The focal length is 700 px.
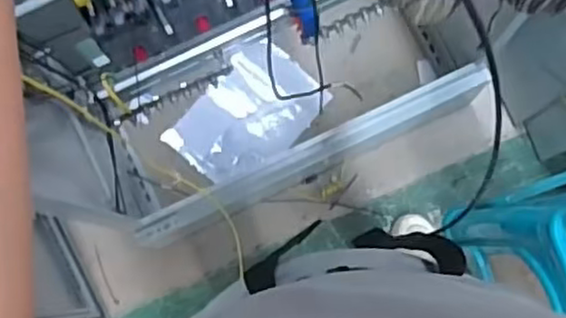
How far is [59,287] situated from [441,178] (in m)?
0.758

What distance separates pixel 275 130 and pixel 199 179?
187 mm

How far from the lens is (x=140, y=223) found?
118.9 centimetres

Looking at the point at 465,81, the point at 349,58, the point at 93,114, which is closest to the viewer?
the point at 93,114

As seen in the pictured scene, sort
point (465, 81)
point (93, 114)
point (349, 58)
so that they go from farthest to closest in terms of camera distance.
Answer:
point (349, 58), point (465, 81), point (93, 114)

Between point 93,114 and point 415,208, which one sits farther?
point 415,208

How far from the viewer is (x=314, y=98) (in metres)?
1.431

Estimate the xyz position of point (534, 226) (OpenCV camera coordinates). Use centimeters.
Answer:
(36.4, 9.8, 100.4)

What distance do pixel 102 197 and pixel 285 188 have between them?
384 millimetres

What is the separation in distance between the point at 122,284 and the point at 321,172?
1.474ft

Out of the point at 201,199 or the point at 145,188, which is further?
the point at 145,188

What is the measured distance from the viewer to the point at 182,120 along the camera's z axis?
1.406 meters

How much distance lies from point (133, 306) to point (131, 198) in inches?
8.34

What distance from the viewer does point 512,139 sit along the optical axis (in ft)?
4.564

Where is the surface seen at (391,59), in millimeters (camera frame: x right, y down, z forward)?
(219, -201, 1416)

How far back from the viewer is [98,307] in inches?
53.18

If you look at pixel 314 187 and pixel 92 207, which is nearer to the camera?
pixel 92 207

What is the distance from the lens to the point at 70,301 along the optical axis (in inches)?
51.49

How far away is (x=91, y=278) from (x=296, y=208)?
425mm

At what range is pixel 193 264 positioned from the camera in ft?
4.511

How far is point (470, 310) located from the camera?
0.278 metres

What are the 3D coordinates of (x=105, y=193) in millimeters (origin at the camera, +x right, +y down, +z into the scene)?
(-292, 57, 1162)

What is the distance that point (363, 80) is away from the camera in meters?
1.421
